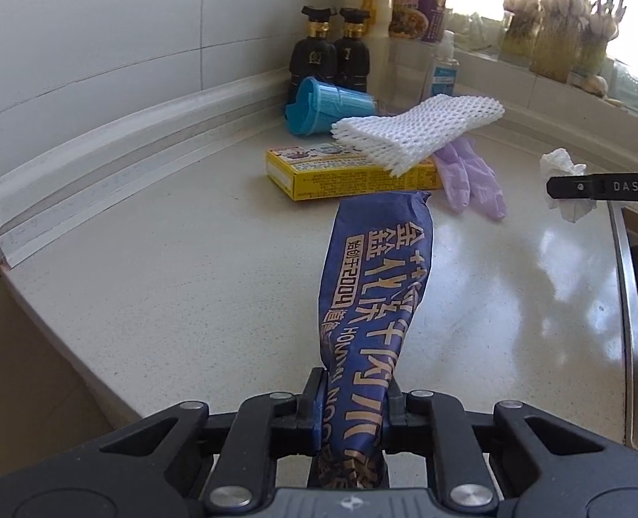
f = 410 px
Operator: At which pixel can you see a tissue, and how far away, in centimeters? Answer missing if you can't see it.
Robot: x=562, y=165, 27 centimetres
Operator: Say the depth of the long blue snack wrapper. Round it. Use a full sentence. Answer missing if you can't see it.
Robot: The distance between the lens and the long blue snack wrapper is 13 centimetres.
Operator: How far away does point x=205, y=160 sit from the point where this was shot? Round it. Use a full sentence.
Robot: Seen from the camera, point x=205, y=160 lies at a depth of 38 centimetres.
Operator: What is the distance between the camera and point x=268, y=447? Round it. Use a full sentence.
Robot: Along the camera's viewing axis, point x=268, y=447 is 7 centimetres out.
